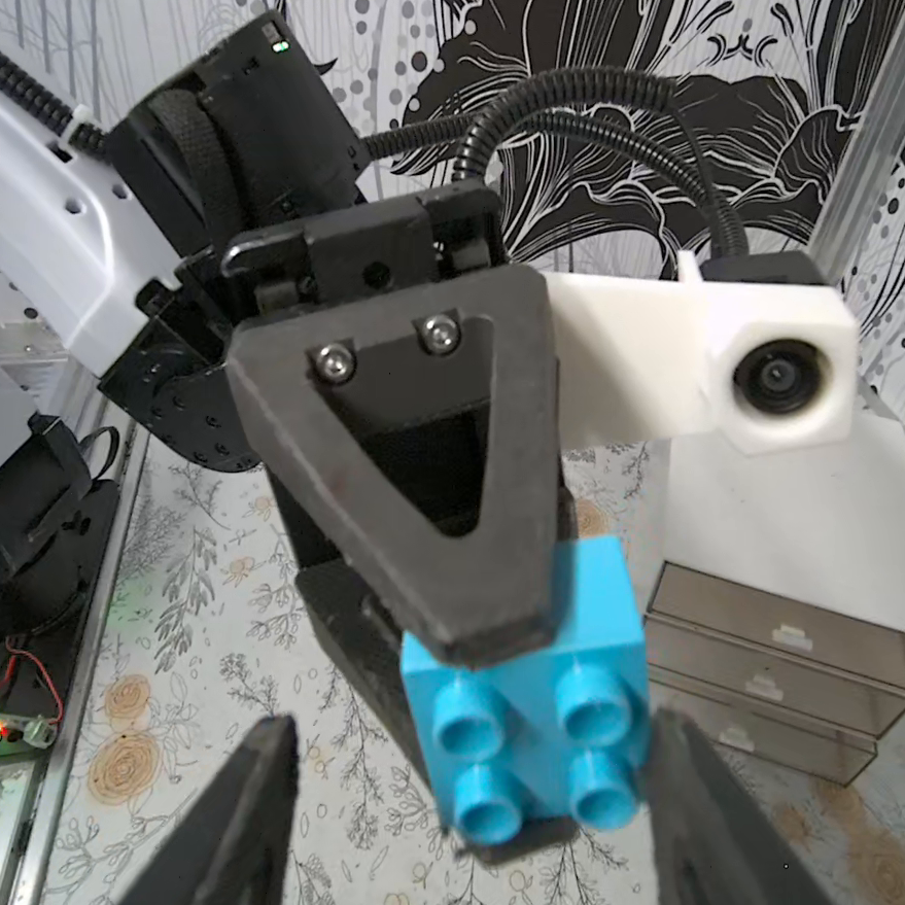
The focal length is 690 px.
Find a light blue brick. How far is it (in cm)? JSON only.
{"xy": [531, 728], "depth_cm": 9.2}
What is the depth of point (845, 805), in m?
0.427
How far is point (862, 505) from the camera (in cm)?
41.7
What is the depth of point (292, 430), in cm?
11.5
